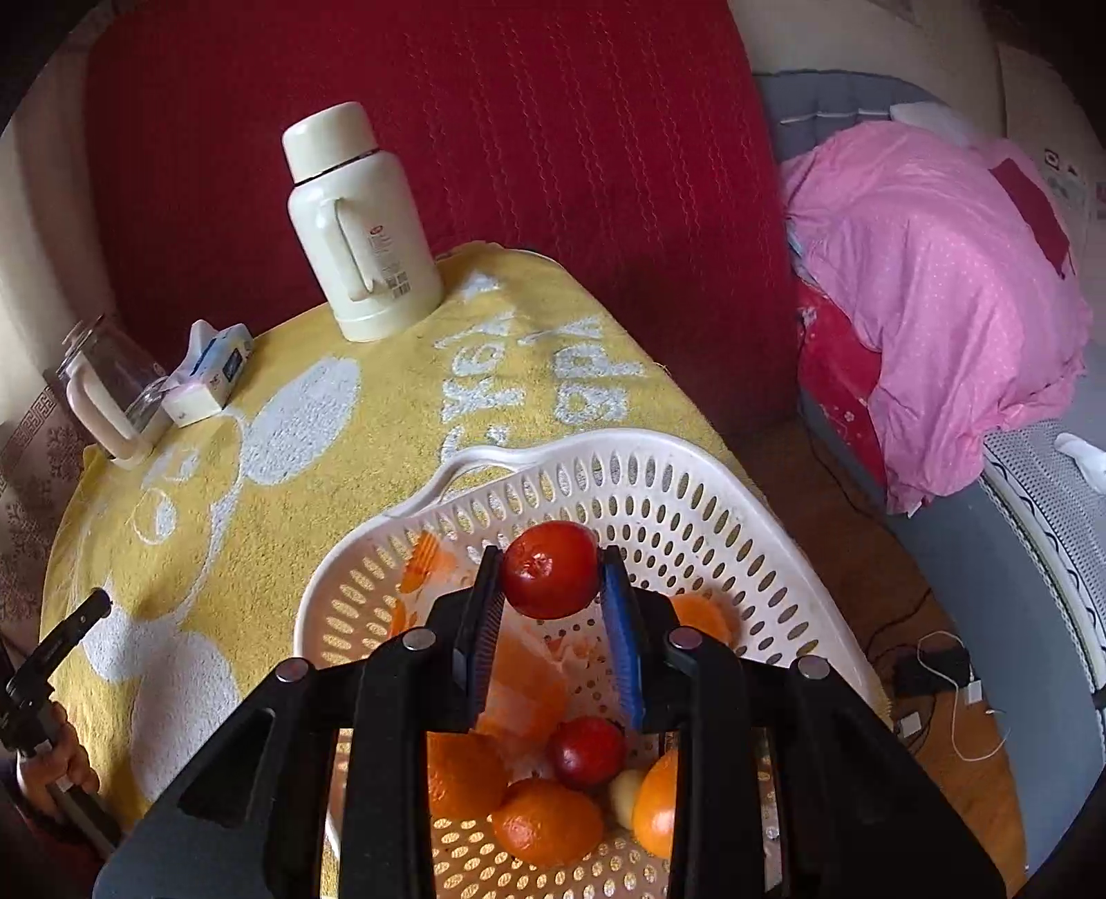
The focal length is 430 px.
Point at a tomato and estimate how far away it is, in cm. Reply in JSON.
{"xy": [551, 566], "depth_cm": 11.0}
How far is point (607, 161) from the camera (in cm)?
76.2
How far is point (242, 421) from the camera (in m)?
0.353
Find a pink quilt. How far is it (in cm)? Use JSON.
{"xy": [865, 191], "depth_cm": 71.4}
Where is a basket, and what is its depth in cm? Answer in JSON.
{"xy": [685, 523], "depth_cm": 16.3}
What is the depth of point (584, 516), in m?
0.181
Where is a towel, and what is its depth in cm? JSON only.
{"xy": [205, 544], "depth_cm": 25.7}
